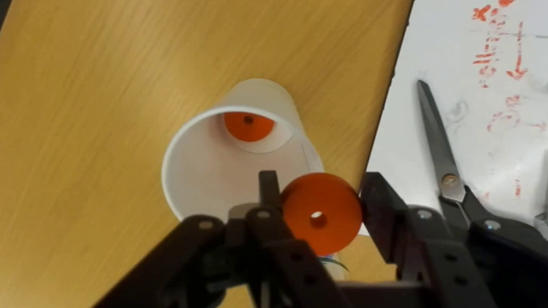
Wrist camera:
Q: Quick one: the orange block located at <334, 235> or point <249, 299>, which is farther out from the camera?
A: The farther one is point <249, 299>.
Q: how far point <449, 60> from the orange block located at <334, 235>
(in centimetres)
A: It's about 17.1 centimetres.
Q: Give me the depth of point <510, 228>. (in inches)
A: The camera is 4.8 inches from point <510, 228>.
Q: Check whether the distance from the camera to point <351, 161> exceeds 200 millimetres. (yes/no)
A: yes
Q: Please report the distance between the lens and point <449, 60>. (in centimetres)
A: About 27.1 centimetres from the camera.
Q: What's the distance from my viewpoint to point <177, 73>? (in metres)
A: 0.290 metres from the camera.
